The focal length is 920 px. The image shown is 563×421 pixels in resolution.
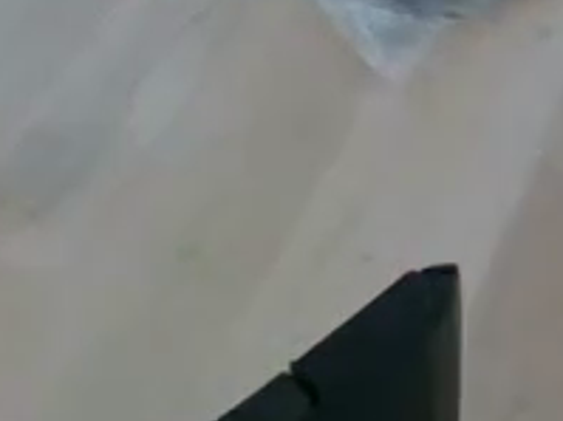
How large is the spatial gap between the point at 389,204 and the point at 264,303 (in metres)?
0.032

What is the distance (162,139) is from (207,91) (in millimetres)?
16

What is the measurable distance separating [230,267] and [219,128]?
0.039 metres

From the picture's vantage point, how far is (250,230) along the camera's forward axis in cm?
20.6

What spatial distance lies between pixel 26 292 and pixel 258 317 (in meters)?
0.059

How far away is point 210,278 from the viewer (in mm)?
204

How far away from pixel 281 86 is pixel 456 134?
5.0 centimetres

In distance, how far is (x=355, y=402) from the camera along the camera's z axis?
7.2 centimetres

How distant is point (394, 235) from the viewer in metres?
0.190

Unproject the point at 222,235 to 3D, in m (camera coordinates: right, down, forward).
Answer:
(-0.012, 0.005, 0.209)

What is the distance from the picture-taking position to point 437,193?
0.626 feet

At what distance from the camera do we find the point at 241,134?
0.223 metres

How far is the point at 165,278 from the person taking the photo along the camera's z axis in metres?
0.209

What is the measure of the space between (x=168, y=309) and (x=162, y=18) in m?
0.090

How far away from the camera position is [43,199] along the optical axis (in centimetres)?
23.7

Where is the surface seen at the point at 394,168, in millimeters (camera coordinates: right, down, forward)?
(25, -9, 199)

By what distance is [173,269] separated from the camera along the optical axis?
0.209m

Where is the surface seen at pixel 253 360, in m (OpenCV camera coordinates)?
(-0.004, 0.029, 0.189)
